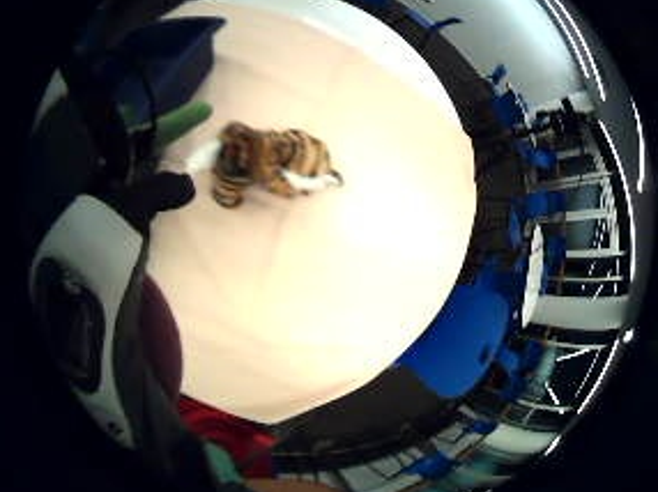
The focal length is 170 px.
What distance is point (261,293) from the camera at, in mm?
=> 237 millimeters
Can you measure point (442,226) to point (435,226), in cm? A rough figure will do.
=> 3 centimeters
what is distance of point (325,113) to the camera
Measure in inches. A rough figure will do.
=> 9 inches
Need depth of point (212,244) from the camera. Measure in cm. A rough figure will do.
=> 21 centimeters
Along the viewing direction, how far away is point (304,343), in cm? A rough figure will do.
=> 26 centimeters
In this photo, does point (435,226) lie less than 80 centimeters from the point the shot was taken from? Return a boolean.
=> true
